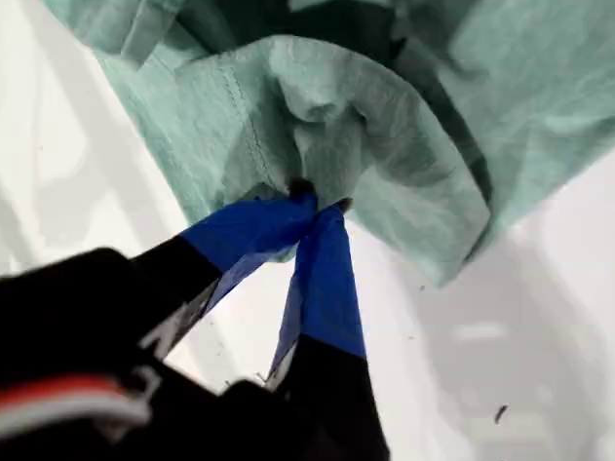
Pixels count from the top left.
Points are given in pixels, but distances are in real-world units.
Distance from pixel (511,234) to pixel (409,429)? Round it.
About 0.13 meters.
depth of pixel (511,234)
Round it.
About 0.20 meters.
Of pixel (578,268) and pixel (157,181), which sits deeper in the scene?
Pixel (157,181).
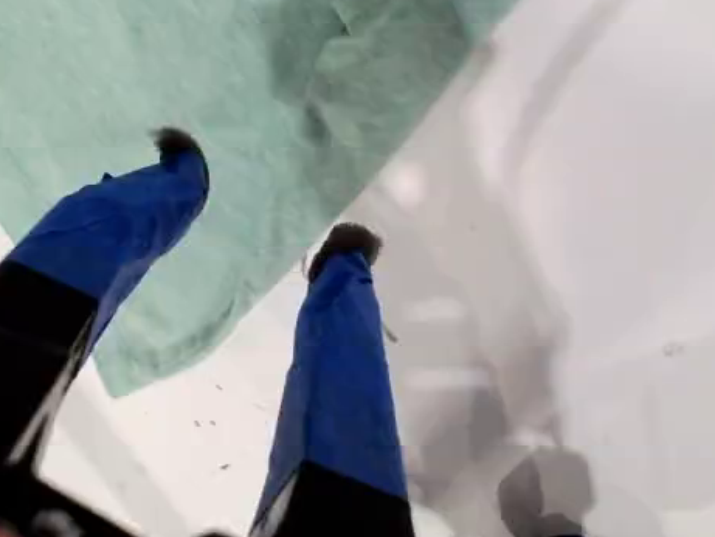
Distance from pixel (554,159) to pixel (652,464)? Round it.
About 0.11 meters.
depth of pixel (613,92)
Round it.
About 0.23 meters.
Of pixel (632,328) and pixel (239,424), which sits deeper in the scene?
Pixel (239,424).
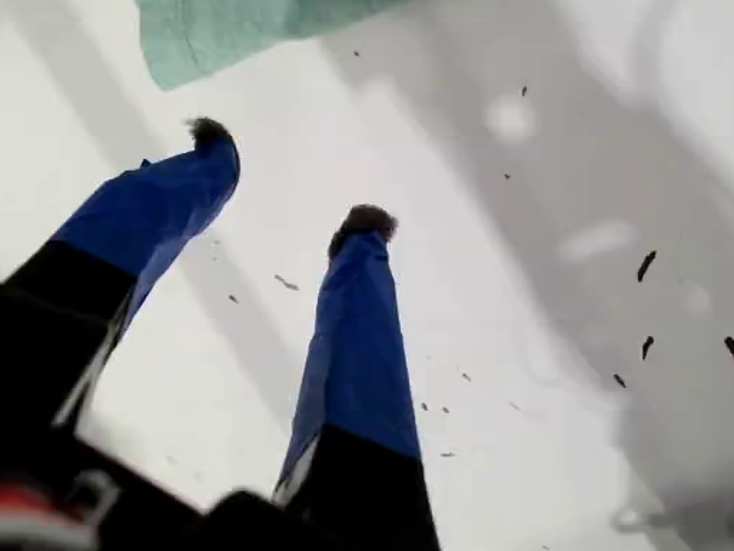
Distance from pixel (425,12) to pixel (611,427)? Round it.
About 0.16 meters.
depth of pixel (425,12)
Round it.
About 0.21 meters.
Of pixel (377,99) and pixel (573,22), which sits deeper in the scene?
Pixel (377,99).
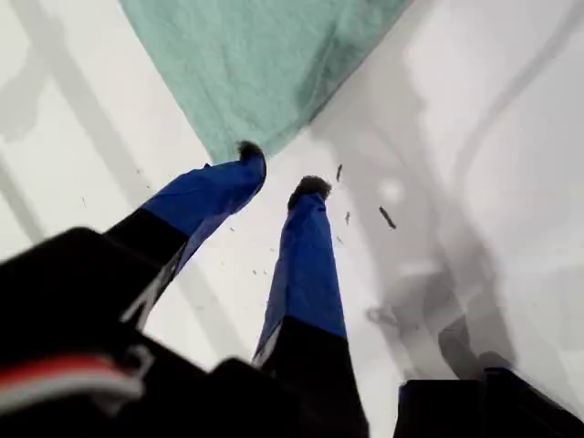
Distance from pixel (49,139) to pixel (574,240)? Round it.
About 0.37 meters.
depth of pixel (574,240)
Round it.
About 0.22 meters.
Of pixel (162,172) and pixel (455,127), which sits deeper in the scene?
Pixel (162,172).
